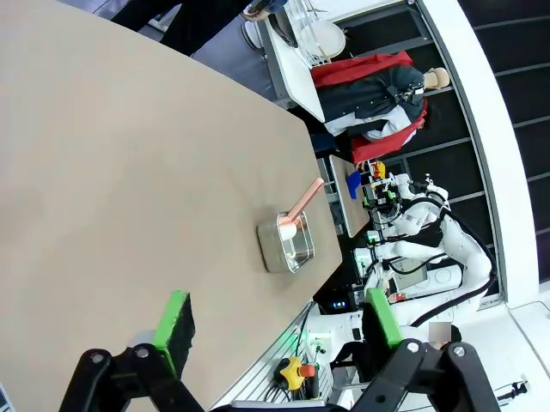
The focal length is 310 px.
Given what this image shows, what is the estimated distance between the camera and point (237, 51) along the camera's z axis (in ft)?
8.958

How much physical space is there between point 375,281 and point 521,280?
3.022m

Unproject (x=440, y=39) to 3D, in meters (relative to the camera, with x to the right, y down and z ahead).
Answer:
(2.538, -2.624, 3.779)

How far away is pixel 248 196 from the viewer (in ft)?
2.130

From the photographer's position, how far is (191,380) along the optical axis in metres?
0.371

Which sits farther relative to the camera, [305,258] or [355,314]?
[355,314]

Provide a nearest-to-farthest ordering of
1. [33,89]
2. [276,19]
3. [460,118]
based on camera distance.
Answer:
[33,89] < [276,19] < [460,118]

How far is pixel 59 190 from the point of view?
274mm

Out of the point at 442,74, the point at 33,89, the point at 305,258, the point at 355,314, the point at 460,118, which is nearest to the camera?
the point at 33,89

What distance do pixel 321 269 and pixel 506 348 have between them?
3391 mm

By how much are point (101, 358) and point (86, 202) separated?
0.263 metres

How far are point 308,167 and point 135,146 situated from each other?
787 millimetres

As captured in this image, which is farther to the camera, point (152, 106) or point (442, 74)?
point (442, 74)

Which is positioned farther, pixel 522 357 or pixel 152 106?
pixel 522 357

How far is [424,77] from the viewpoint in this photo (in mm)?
1733

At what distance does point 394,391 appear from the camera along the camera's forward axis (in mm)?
83

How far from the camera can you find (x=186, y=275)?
1.398ft

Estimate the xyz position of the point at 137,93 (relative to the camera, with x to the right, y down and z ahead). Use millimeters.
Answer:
(-203, -176, 413)

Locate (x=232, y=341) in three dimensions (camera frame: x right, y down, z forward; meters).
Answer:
(-0.068, 0.213, 0.478)

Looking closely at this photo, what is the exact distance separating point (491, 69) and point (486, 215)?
7.207 ft

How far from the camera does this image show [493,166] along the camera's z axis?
11.942 feet

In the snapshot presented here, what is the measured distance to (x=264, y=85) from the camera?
9.816 ft

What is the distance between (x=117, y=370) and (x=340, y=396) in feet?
4.437
